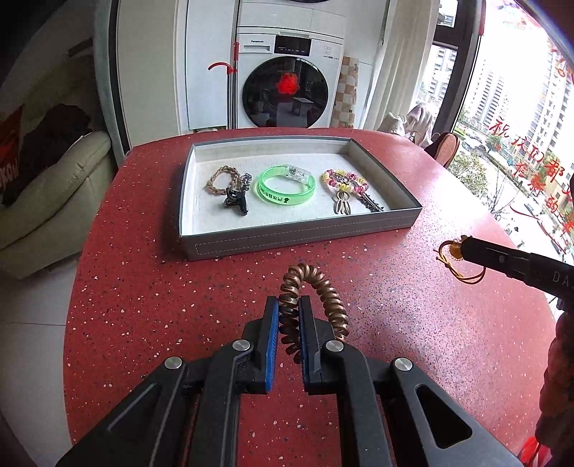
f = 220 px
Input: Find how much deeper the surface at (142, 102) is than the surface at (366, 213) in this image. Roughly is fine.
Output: 400 millimetres.
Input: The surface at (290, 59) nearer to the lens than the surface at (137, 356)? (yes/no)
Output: No.
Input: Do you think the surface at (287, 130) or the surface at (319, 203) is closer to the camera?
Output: The surface at (319, 203).
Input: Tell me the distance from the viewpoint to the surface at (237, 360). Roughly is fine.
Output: 72 millimetres.
